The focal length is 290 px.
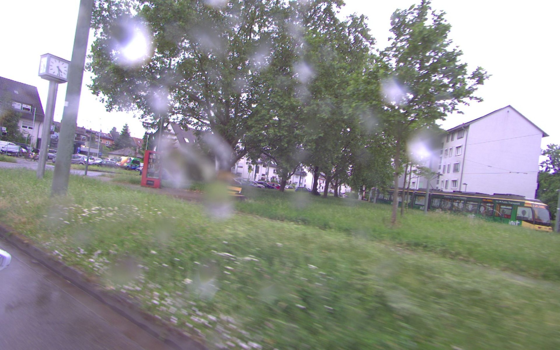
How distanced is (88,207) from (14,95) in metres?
70.2

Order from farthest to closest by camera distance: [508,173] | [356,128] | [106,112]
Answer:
[508,173] > [106,112] > [356,128]

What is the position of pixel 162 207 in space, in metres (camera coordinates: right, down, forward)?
(-2.86, 0.56, 6.92)

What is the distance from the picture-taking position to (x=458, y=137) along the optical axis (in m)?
47.5

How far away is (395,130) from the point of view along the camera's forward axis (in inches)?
537

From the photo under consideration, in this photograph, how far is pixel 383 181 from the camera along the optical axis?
31.7 metres

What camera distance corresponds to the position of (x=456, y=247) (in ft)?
28.0

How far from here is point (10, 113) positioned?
50.2 m

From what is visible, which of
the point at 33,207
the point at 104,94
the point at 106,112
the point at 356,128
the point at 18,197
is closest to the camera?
the point at 33,207

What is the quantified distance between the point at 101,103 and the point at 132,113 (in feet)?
11.9

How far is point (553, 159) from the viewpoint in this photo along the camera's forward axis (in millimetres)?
55156

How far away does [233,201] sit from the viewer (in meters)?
14.8

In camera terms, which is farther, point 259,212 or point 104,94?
point 104,94

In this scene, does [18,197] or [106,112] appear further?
[106,112]

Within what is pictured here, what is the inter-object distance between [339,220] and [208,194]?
10453mm

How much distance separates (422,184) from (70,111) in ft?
186

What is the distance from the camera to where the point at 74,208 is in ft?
18.3

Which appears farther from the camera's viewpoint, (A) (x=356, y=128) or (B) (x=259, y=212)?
(A) (x=356, y=128)

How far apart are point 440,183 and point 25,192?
56583 millimetres

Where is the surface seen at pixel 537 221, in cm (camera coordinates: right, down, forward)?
(2368, 341, 2656)

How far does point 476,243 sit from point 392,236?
2729 mm

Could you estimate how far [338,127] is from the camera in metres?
16.6

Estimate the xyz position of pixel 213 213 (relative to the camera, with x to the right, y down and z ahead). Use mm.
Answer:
(-1872, 797, 7905)
